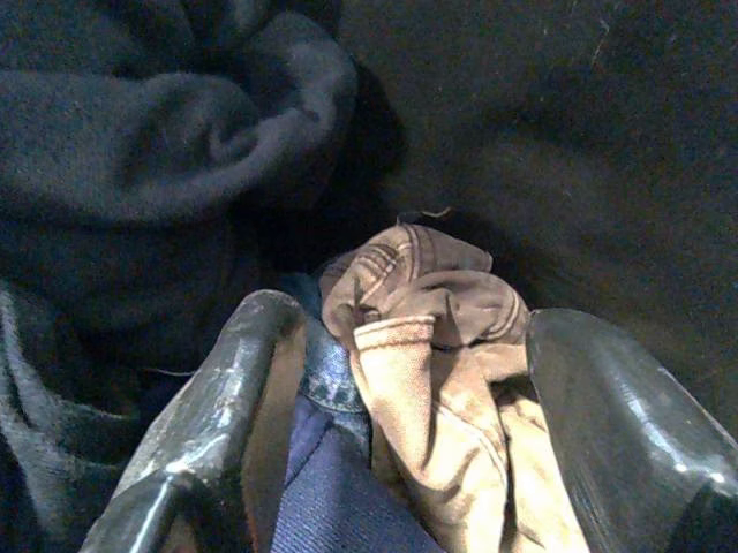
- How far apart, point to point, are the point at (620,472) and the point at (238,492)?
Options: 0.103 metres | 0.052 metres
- 0.052 metres
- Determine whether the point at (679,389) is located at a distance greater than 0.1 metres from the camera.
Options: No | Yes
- No
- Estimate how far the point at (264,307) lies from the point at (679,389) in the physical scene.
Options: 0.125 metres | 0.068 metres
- 0.068 metres
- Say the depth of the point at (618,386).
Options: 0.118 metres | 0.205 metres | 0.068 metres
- 0.068 metres
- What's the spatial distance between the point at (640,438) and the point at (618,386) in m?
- 0.008 metres
